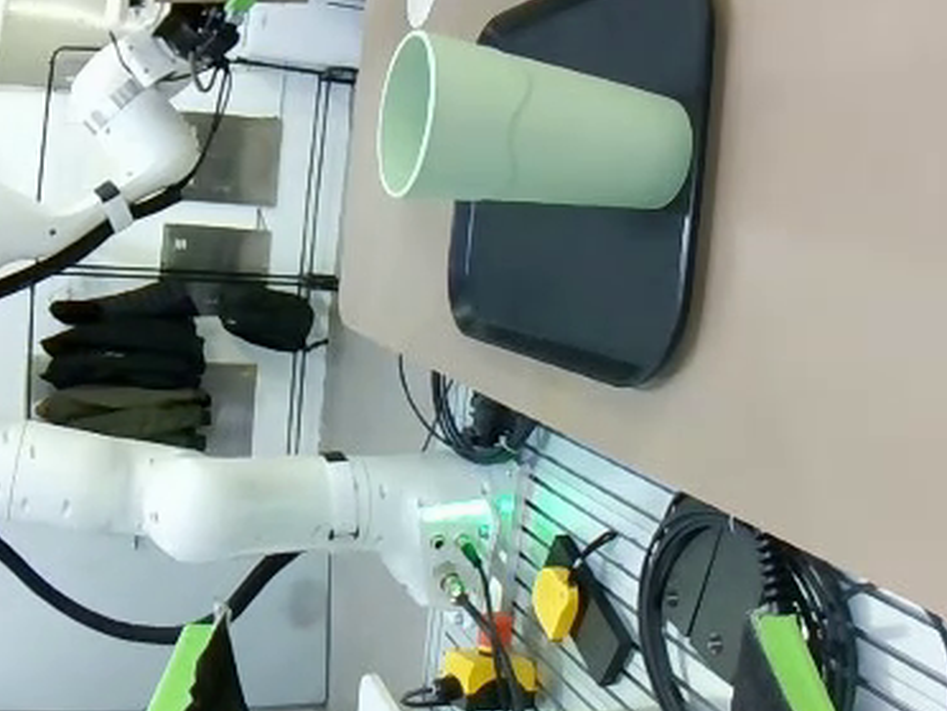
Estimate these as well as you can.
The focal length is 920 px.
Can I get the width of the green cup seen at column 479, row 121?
73 mm.
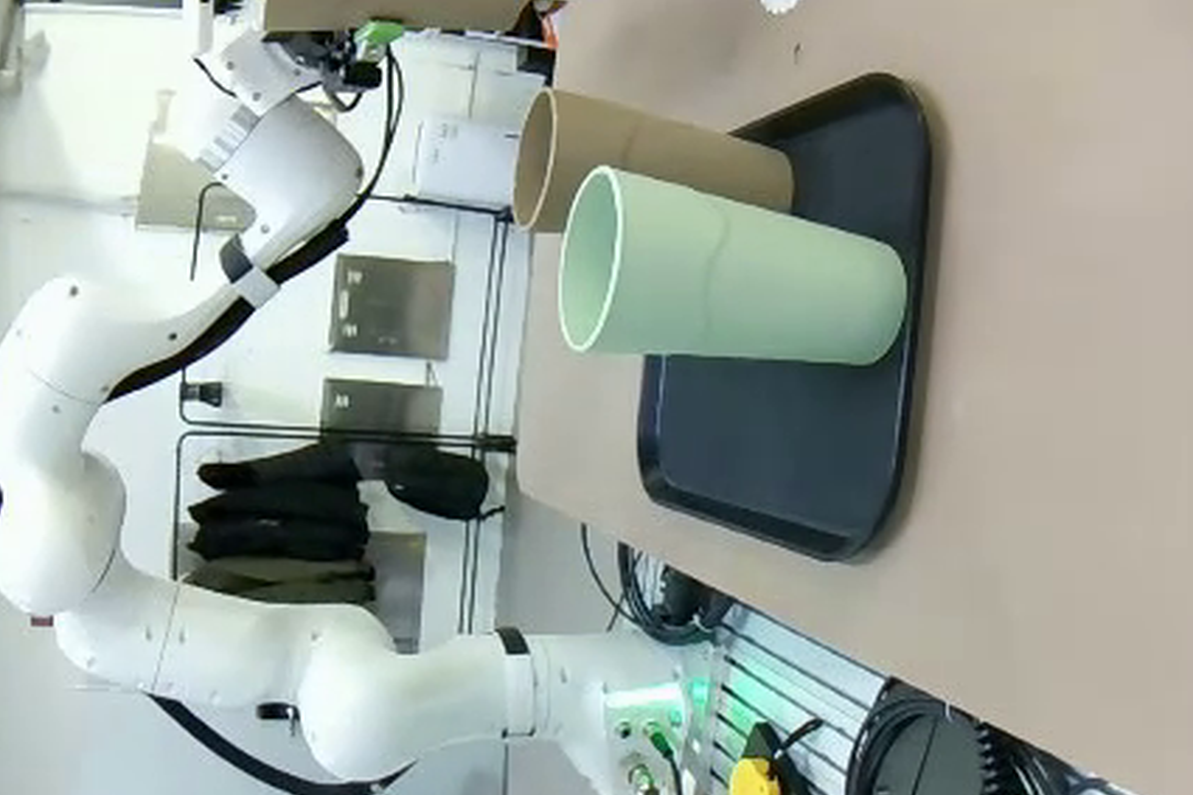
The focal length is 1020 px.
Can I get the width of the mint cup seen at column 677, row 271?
72 mm.
